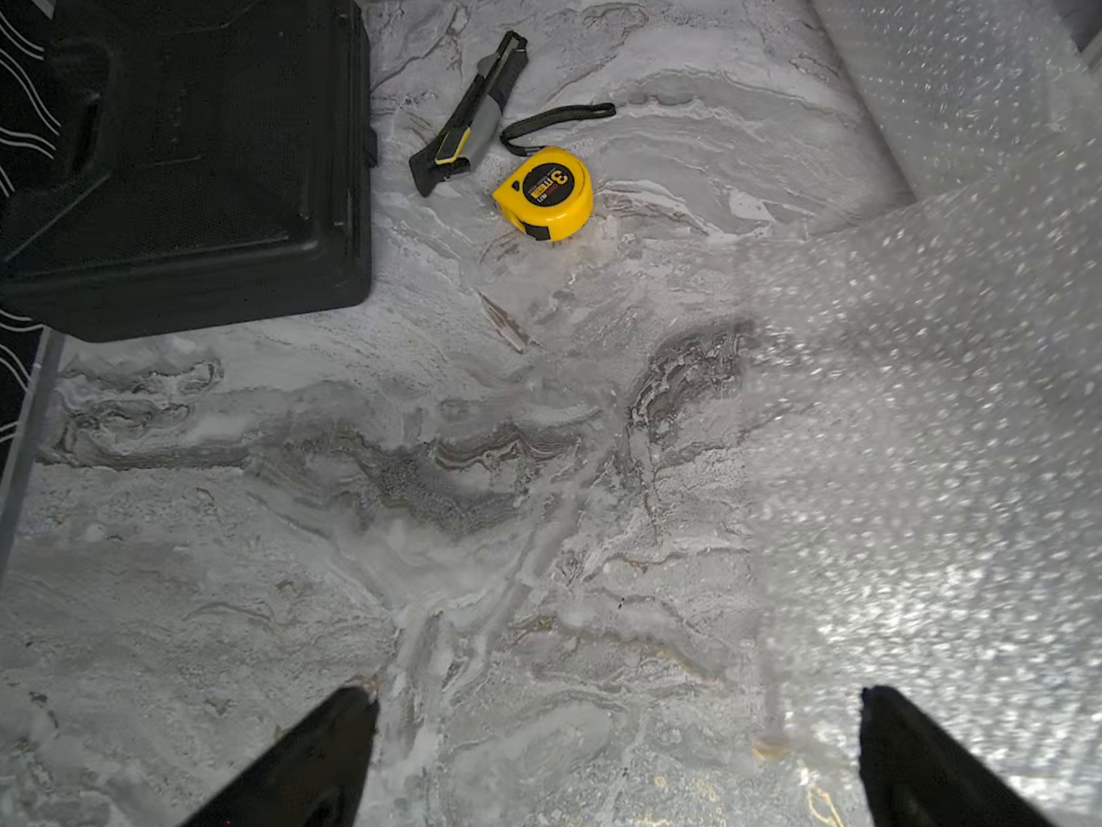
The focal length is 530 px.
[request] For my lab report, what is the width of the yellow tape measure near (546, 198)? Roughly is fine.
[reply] 6 centimetres.
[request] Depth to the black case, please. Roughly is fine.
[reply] 31 centimetres.
